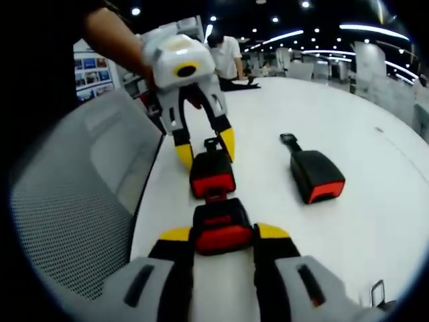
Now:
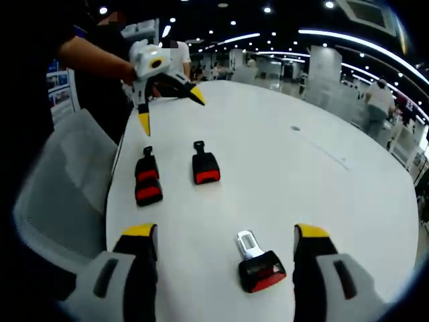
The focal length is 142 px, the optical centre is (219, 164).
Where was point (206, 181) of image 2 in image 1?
[320, 199]
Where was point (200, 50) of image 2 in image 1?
[246, 50]
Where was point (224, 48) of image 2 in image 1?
[270, 47]
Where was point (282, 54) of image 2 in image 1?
[327, 52]
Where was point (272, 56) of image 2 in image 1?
[318, 54]
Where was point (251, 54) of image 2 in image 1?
[297, 53]
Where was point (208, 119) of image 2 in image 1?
[284, 110]
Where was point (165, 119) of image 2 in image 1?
[227, 108]
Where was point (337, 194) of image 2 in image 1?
out of view
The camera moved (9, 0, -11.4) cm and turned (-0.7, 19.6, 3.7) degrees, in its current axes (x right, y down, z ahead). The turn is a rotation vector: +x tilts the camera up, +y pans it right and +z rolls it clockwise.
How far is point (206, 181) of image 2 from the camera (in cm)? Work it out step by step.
Same point in image 1: (320, 199)
Lens distortion: too large to triangulate
Depth by eye ≈ 26.7 cm
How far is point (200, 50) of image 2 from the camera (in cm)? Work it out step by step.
Same point in image 1: (246, 50)
Lens distortion: too large to triangulate
Depth by eye ≈ 467.5 cm
